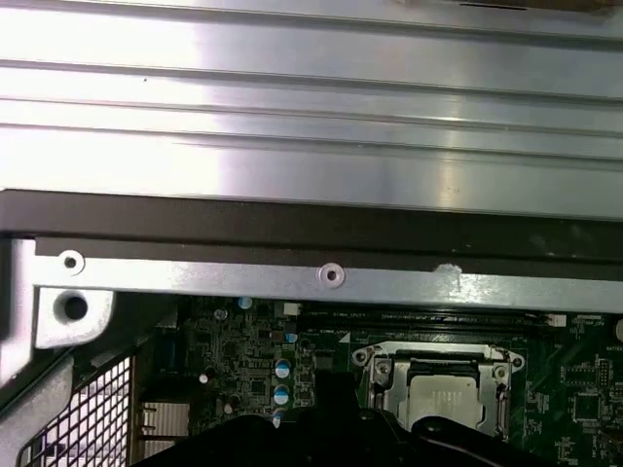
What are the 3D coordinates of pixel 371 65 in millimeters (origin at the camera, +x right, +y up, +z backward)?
(38, 108, -239)

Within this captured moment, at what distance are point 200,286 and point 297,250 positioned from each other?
20mm

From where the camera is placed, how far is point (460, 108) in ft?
0.803

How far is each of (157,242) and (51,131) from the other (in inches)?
8.51

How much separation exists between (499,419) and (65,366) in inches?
8.99

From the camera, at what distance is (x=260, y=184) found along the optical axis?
0.807 feet

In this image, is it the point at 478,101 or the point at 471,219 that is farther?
the point at 478,101

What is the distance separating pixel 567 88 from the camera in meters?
0.242

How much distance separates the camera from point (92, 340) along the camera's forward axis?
2.99 inches

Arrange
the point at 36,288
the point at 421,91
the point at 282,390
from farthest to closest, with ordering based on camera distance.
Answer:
the point at 421,91, the point at 282,390, the point at 36,288

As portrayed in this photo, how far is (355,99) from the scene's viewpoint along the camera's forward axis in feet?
0.794

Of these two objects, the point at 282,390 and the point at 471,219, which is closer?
the point at 471,219

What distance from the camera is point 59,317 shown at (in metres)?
0.076

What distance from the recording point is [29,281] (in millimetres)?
73

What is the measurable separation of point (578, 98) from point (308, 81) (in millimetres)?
173

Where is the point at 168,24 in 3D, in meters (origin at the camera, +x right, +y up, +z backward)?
(-0.087, 0.132, -0.235)

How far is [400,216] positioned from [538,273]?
0.100ft

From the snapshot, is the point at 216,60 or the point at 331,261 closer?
the point at 331,261

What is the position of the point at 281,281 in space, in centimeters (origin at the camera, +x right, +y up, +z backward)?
(-0.5, -0.8, -7.5)

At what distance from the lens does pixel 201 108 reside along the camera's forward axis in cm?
23.8

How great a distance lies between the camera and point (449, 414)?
221 millimetres

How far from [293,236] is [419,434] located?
0.232ft

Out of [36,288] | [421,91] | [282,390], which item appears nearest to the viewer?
[36,288]
